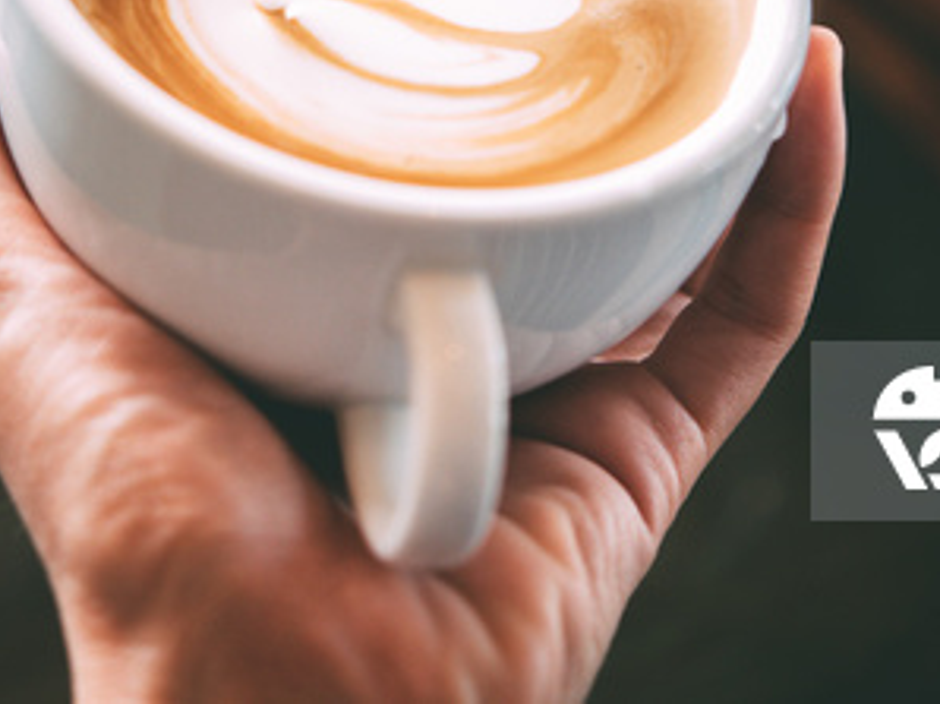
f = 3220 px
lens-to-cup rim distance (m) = 0.385
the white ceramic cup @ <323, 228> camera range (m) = 0.384
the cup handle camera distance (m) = 0.380
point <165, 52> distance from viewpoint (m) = 0.417
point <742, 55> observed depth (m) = 0.420
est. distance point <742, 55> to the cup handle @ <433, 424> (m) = 0.072
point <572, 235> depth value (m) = 0.389
